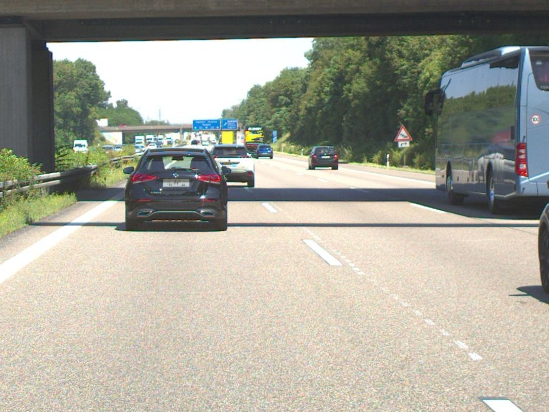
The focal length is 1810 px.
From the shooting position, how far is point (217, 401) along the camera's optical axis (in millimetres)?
10706

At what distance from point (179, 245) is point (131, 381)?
1493 cm

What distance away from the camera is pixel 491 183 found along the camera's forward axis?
41.9m

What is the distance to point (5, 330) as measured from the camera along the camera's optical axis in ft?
48.2

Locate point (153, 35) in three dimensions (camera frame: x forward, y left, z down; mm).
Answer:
(56561, 3775, -5295)

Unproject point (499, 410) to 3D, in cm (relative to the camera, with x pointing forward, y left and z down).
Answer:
(1042, -128, 115)

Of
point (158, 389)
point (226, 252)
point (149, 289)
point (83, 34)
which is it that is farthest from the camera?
point (83, 34)

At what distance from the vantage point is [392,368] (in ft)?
40.4

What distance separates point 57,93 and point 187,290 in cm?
3822

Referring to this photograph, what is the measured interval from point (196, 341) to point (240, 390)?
2555 millimetres

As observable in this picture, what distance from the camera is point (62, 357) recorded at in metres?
12.8

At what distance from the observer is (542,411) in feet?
34.2

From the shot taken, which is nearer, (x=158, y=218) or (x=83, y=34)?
(x=158, y=218)

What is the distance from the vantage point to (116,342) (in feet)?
45.3

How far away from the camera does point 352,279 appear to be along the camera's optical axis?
2014 centimetres

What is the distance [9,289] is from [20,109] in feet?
98.7

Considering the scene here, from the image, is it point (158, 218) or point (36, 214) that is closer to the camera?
point (158, 218)

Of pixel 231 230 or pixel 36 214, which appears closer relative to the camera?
pixel 231 230

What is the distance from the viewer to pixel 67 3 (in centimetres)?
4818

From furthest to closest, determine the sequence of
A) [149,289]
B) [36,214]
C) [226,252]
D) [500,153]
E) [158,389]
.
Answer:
[500,153], [36,214], [226,252], [149,289], [158,389]

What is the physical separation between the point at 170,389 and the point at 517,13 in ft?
153

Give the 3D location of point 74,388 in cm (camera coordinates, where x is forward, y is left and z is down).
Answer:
(1126, 124, 113)

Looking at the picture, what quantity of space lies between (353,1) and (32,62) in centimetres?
876
